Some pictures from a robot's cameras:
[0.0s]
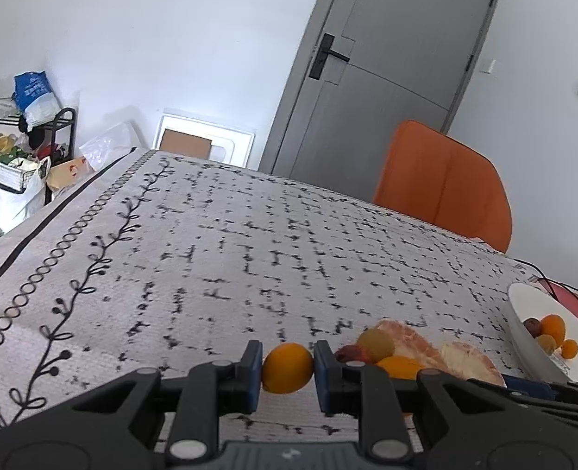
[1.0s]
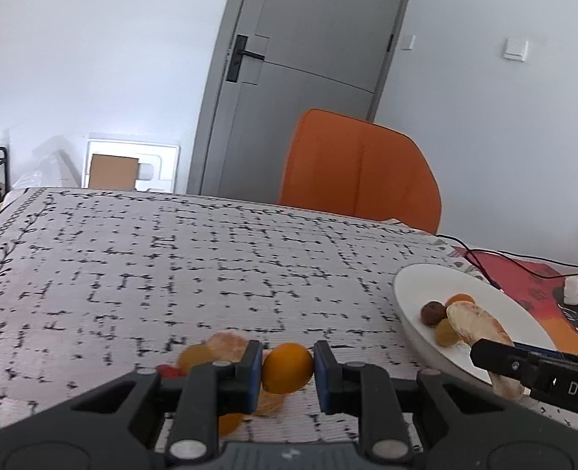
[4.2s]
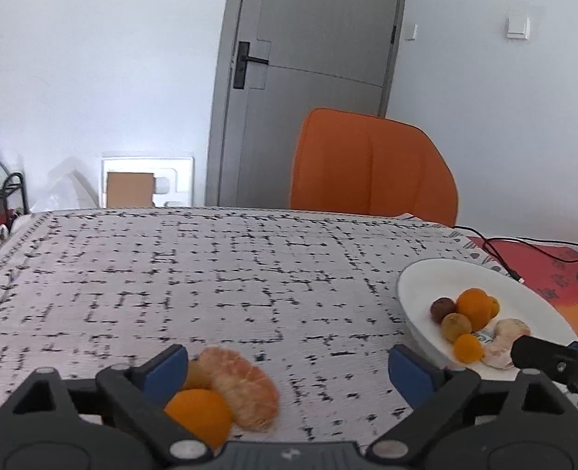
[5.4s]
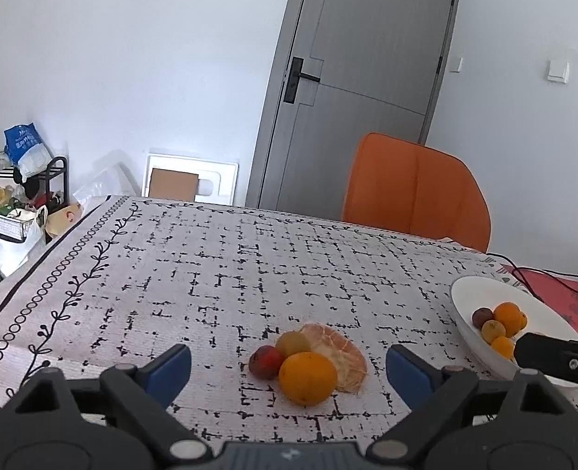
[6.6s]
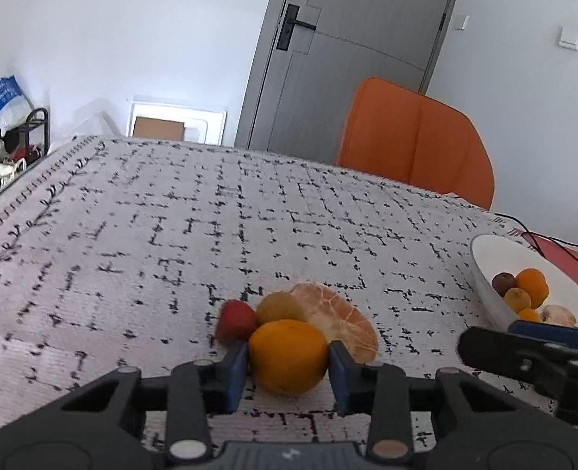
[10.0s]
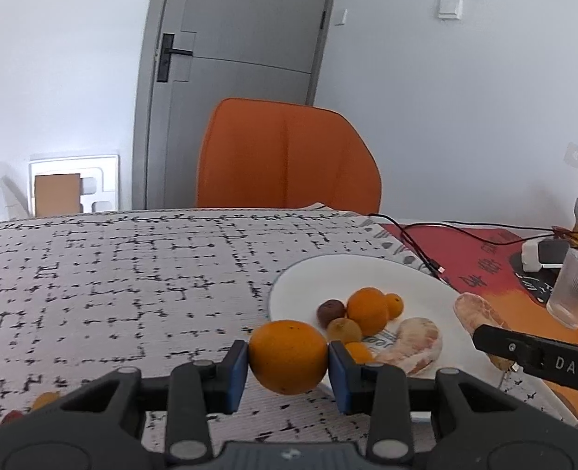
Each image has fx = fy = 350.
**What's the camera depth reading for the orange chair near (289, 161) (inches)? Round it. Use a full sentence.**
The range from the camera to the orange chair near (289, 161) is 32 inches.

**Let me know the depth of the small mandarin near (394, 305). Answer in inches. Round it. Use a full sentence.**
From where the picture was taken, the small mandarin near (394, 305) is about 12 inches away.

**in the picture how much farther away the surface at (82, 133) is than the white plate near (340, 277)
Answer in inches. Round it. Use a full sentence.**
The depth gap between the white plate near (340, 277) and the farther surface at (82, 133) is 40 inches.

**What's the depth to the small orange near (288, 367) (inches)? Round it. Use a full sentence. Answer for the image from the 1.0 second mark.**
The estimated depth of the small orange near (288, 367) from the camera is 5 inches.

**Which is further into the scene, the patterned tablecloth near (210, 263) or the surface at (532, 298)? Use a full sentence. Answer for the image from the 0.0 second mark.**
For the patterned tablecloth near (210, 263) versus the surface at (532, 298), the deeper object is the surface at (532, 298).

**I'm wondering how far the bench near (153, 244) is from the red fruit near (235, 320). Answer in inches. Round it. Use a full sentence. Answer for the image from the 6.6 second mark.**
The direct distance between the red fruit near (235, 320) and the bench near (153, 244) works out to 4 inches.

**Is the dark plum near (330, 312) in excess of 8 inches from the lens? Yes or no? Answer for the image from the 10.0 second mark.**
Yes.

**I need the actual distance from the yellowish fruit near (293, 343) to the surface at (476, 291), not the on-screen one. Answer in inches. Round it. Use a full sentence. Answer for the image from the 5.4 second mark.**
The surface at (476, 291) lies at a distance from the yellowish fruit near (293, 343) of about 10 inches.

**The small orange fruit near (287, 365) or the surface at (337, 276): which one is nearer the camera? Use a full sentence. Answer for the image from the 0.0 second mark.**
Of the small orange fruit near (287, 365) and the surface at (337, 276), the lower depth value goes to the small orange fruit near (287, 365).

